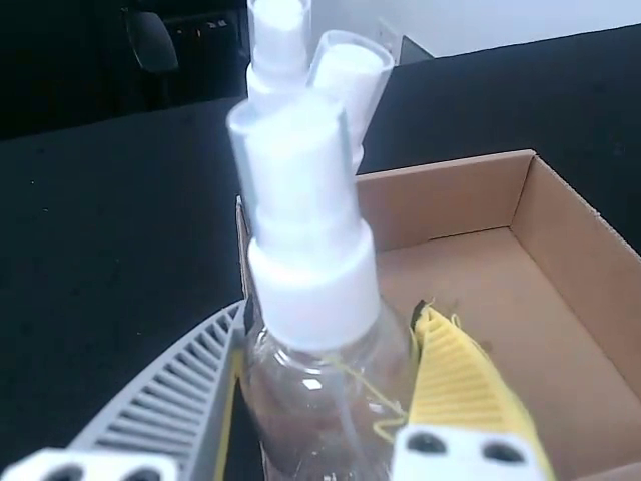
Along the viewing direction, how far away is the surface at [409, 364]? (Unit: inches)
4.2 in
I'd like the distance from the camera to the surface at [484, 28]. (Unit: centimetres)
102.6 cm
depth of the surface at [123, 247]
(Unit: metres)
0.285 m
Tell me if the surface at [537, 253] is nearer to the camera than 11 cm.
nope
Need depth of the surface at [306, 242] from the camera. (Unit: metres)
0.088 m
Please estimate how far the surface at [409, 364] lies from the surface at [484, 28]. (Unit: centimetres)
110.7 cm
